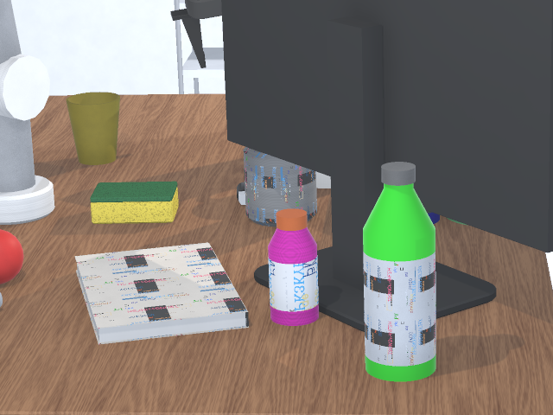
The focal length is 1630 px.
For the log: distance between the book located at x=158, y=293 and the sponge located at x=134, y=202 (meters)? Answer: 0.29 m.
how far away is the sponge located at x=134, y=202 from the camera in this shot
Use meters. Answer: 1.91 m.
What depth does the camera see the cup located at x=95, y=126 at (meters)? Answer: 2.13 m.
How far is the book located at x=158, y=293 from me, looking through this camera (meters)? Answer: 1.64 m.
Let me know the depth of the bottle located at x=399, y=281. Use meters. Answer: 1.43 m.
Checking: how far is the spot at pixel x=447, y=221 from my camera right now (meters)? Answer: 1.88 m.
